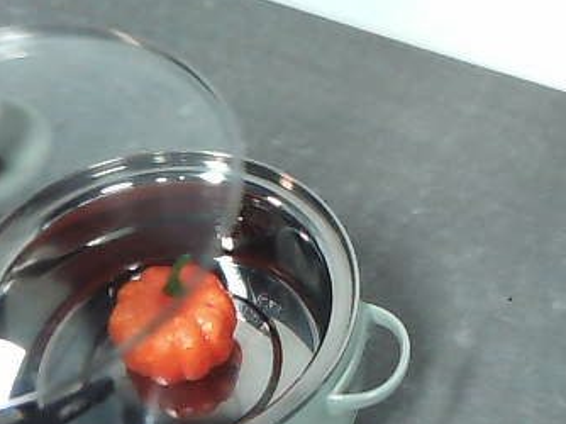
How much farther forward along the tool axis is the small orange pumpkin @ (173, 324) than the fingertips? 31.1 cm
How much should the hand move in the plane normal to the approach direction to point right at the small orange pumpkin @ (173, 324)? 13.3 cm to the left, 14.2 cm down
